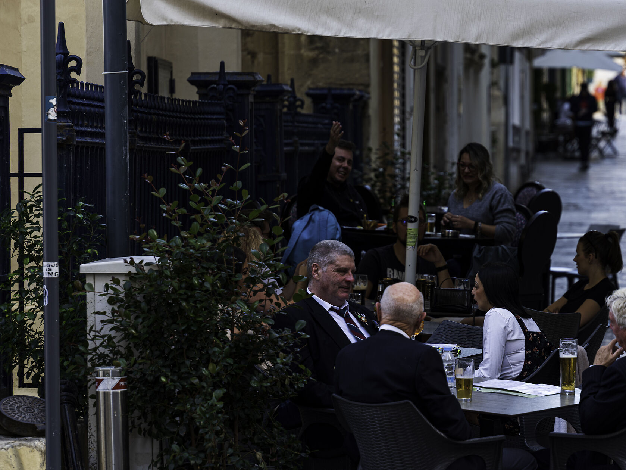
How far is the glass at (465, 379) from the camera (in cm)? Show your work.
Edges: (464, 358), (464, 400)
Physical span: about 17.6 cm
Span in the image = 400 - 358 = 42 px
Focal length: about 3720 px
Depth = focal length * physical span / span in the image = 3720 * 17.6 / 42 = 1558.9 cm
